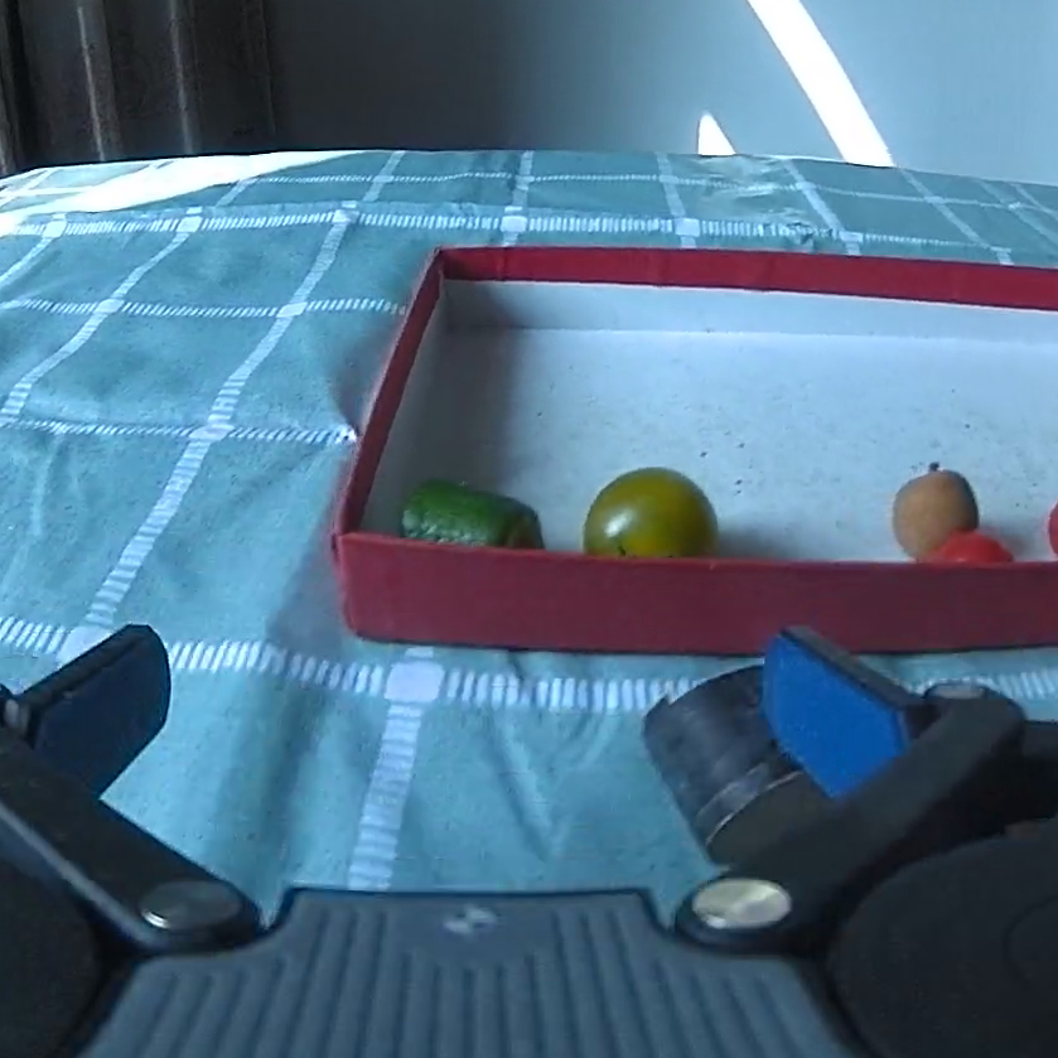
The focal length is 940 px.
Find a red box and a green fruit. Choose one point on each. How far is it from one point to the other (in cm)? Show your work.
Red box: pixel (800, 380), depth ~ 33.8 cm
Green fruit: pixel (646, 511), depth ~ 22.8 cm
Offset across the image ~ 8.8 cm
Depth offset = 33.8 - 22.8 = 11.0 cm
Straight-line distance = sqrt(offset across the image**2 + depth offset**2) = sqrt(8.8**2 + 11.0**2) = 14.1 cm
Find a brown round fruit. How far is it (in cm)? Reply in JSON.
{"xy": [940, 505], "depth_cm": 24.0}
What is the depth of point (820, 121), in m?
1.063
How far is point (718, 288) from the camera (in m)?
0.368
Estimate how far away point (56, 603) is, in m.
0.242
